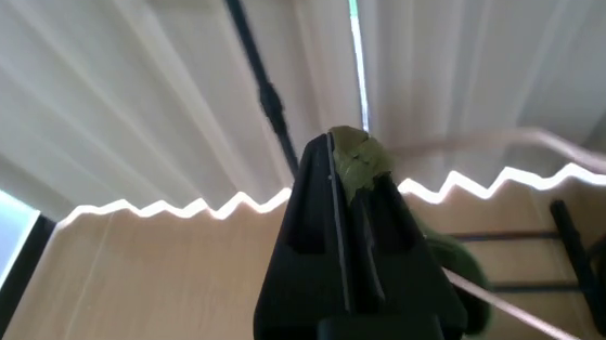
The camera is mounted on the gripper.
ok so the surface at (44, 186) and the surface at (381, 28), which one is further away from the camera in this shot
the surface at (44, 186)
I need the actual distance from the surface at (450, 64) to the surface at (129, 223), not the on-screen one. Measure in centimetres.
138 cm
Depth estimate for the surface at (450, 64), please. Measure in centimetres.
79 cm
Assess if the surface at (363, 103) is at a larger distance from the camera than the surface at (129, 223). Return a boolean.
false
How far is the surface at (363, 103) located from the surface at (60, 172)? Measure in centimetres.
113 cm
